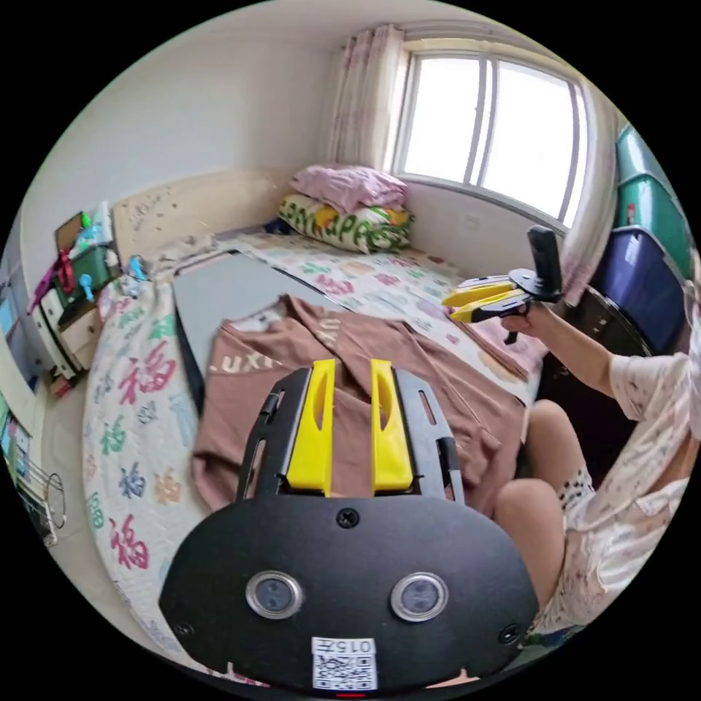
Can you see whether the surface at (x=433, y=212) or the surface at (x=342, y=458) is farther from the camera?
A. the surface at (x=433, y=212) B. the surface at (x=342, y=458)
A.
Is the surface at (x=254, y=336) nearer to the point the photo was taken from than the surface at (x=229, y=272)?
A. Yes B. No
A.
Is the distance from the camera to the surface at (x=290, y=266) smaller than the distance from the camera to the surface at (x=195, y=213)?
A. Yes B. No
A.
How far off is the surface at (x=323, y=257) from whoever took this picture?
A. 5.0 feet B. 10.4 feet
A.
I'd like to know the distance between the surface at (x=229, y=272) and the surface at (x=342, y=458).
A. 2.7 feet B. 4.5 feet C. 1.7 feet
B.
